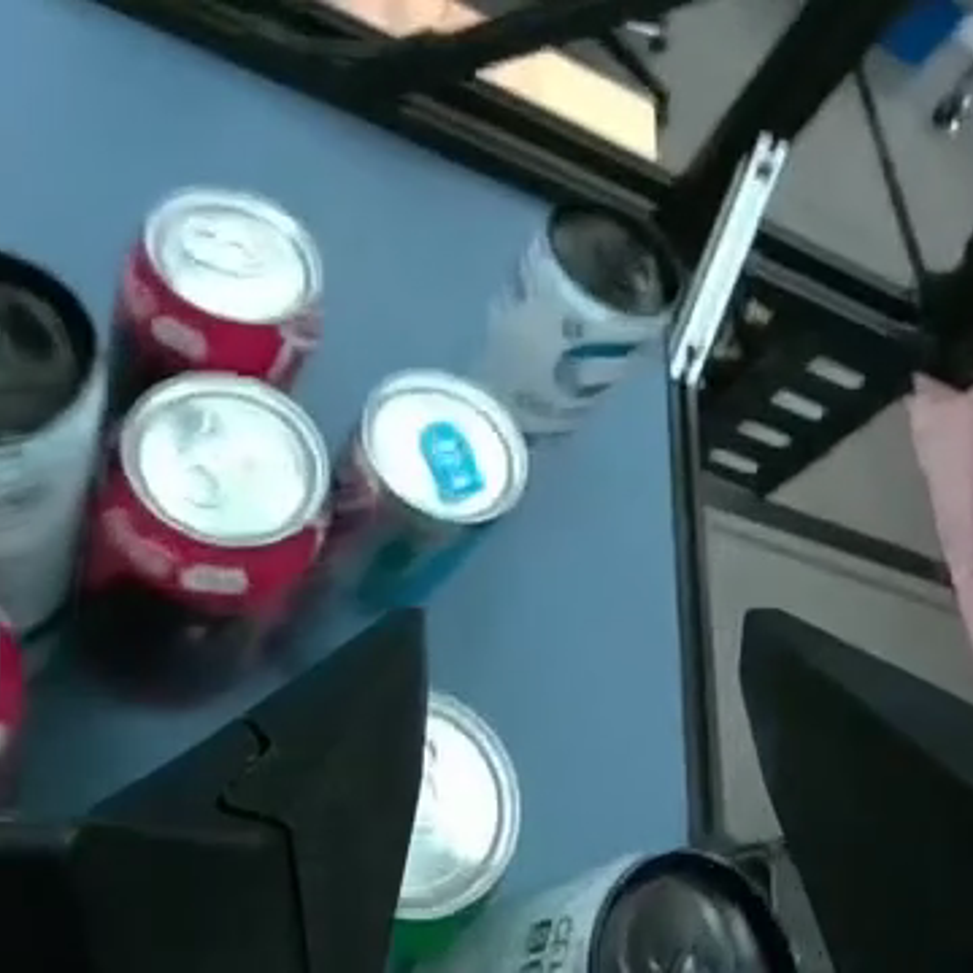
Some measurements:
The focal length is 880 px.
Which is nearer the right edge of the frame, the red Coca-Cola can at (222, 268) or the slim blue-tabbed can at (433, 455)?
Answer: the slim blue-tabbed can
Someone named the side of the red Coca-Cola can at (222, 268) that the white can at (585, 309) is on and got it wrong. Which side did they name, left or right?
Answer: left
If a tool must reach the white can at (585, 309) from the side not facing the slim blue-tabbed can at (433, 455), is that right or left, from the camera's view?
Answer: right
